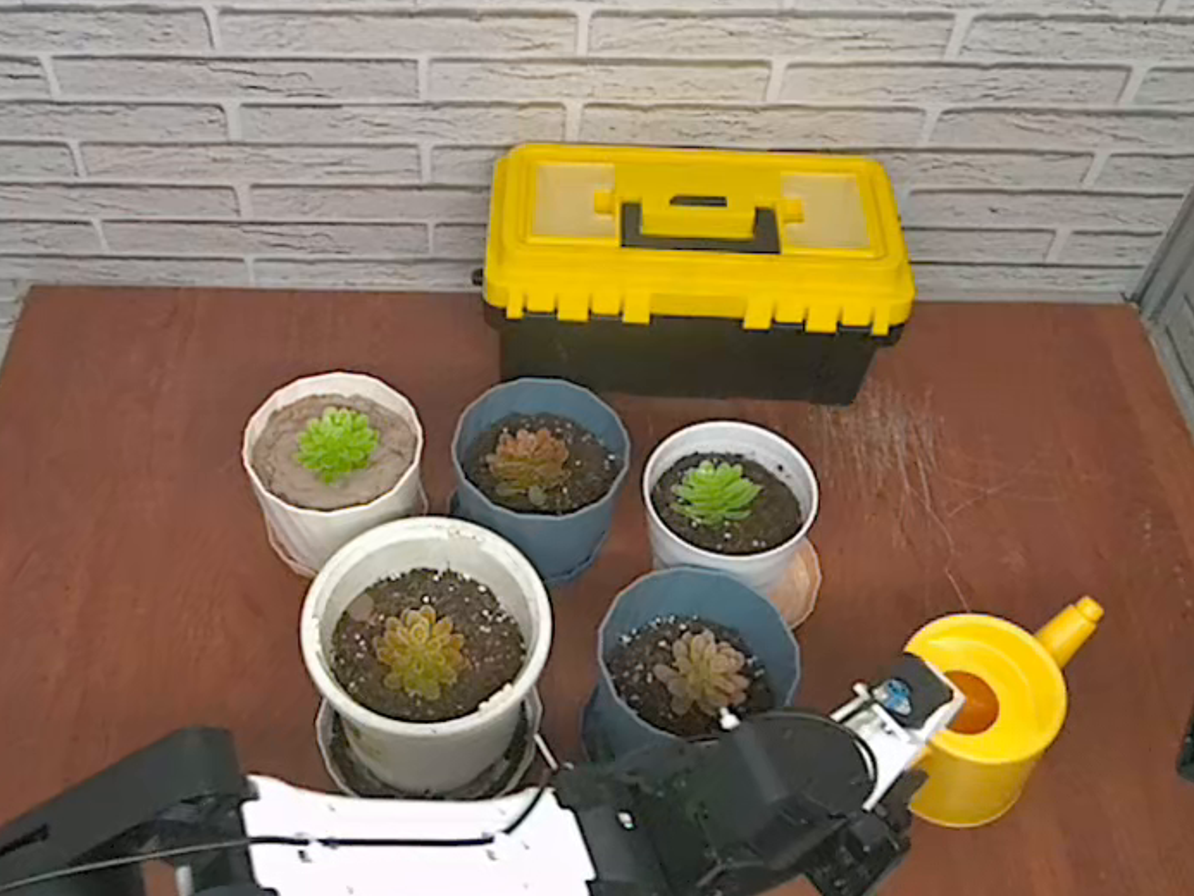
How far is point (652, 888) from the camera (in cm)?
59.1
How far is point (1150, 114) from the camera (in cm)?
110.3
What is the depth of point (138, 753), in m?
0.485
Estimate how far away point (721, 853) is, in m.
0.592
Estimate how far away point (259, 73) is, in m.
1.077
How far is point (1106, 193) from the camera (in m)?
1.165
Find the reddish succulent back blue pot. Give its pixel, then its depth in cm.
(528, 462), 96.4 cm
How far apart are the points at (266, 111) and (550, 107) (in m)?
0.251
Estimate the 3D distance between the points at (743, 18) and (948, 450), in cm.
41.9
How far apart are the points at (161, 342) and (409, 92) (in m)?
0.337
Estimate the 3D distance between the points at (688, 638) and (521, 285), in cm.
32.1
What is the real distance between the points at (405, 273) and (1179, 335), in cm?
77.5
